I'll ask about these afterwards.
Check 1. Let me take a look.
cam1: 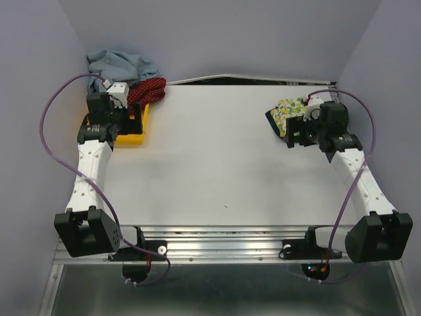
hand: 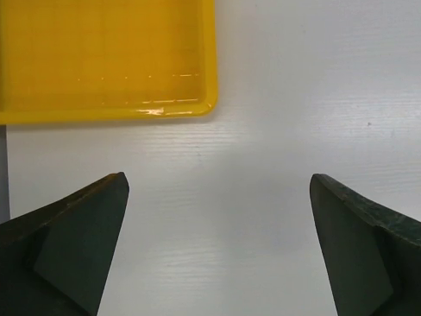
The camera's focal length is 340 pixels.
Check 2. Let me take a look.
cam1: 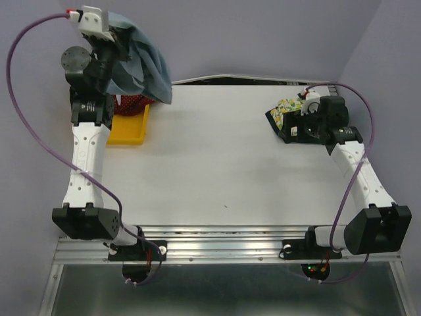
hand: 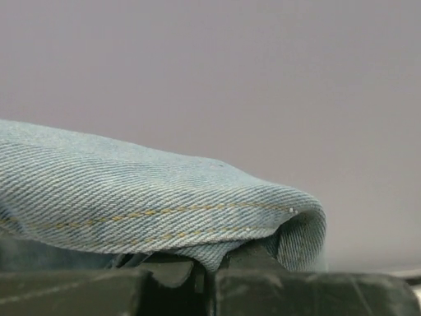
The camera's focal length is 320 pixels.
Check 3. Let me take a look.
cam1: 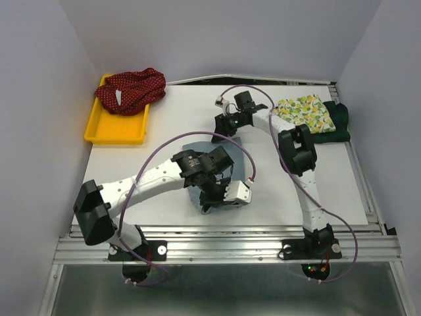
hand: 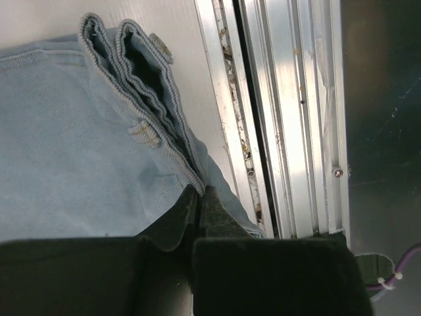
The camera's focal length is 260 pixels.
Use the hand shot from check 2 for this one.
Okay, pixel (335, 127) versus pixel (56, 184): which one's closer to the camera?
pixel (56, 184)
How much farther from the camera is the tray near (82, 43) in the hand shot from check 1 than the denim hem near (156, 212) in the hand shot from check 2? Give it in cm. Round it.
29
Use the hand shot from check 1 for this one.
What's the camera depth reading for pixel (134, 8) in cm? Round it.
37
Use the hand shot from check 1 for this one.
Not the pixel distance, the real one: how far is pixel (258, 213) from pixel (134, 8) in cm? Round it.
26
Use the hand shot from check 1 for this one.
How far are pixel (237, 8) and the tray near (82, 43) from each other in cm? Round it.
18
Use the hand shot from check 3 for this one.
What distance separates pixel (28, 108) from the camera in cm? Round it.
25
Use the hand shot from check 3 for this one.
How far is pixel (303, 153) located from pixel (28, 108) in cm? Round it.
29
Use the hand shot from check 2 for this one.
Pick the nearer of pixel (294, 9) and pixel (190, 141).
pixel (294, 9)
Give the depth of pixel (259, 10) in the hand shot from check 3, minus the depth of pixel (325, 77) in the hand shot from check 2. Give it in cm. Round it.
-25
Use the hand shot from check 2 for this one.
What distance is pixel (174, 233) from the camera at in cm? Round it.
9
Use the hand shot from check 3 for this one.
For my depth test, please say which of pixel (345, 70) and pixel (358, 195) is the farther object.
pixel (358, 195)
